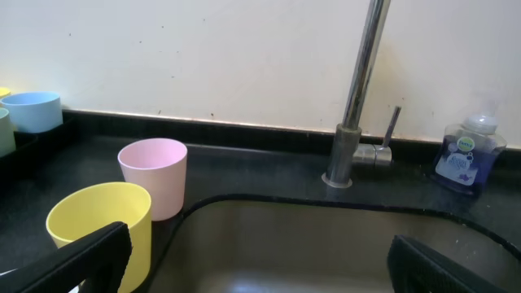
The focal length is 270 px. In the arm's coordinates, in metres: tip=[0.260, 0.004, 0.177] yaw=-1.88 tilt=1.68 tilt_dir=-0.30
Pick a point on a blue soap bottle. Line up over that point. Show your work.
Blue soap bottle: pixel (464, 159)
Where the gripper would land: below the picture
Error right in the picture ≈ 0.284 m
Error up in the picture ≈ 0.283 m
Picture right, in the arm's axes = (cos(yaw), sin(yaw)) = (cos(-1.88), sin(-1.88)) = (-0.304, -0.953)
Picture up, in the arm's axes = (-sin(yaw), cos(yaw)) = (0.953, -0.304)
Move = error right × picture right + error up × picture up = 0.284 × (-0.304, -0.953) + 0.283 × (0.953, -0.304) = (0.183, -0.357) m
Goal = tip + move = (0.260, 0.004) + (0.183, -0.357) = (0.443, -0.353) m
Length of the move = √(0.183² + (-0.357)²) = 0.401 m
Lined up to begin with (within 0.02 m)? 0.401 ≥ 0.02, so no
